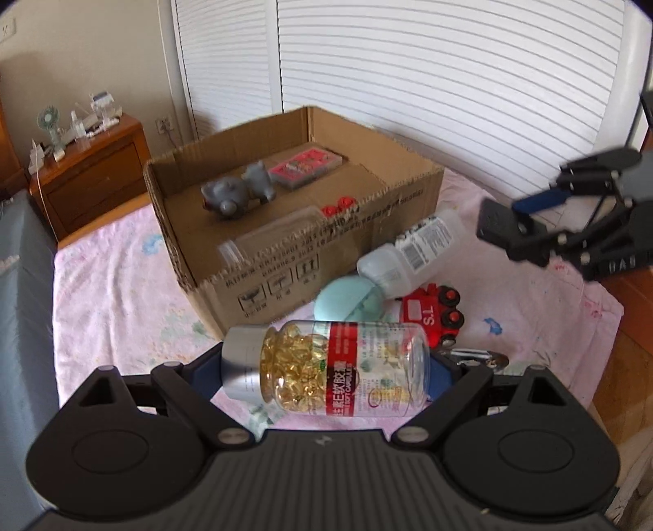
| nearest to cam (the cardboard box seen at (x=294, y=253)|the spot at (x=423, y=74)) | The cardboard box seen at (x=294, y=253). |
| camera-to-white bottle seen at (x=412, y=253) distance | 9 inches. |
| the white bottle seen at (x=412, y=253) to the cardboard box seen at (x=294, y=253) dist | 3 inches. |
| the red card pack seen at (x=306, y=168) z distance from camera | 14 inches. |
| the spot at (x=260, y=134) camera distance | 15 inches. |
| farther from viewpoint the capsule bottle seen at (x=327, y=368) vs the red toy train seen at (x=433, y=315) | The red toy train. |
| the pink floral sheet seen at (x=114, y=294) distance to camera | 11 inches. |
